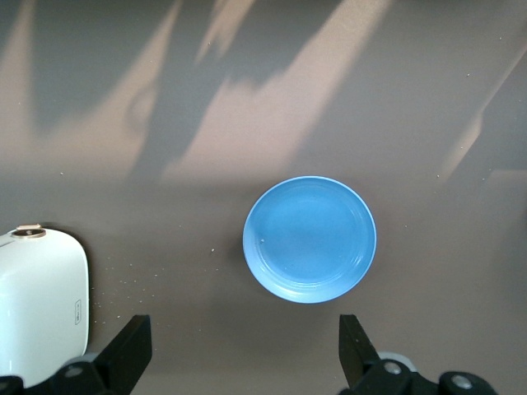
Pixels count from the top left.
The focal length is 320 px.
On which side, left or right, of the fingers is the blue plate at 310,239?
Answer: right
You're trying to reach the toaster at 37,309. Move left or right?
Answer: left
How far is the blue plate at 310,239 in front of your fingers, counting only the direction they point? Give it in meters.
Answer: 0.331m
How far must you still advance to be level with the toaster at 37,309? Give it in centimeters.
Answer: 21.7cm
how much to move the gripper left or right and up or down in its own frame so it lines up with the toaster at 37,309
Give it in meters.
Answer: left 0.271m, then down 0.090m
